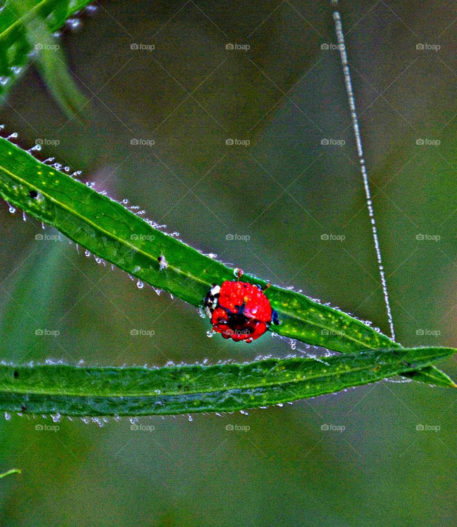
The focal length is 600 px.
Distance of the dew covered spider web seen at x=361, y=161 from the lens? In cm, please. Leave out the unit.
5.9

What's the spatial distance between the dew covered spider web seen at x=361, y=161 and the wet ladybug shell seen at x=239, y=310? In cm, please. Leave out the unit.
2.5

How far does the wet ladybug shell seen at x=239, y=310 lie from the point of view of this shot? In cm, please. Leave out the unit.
4.3

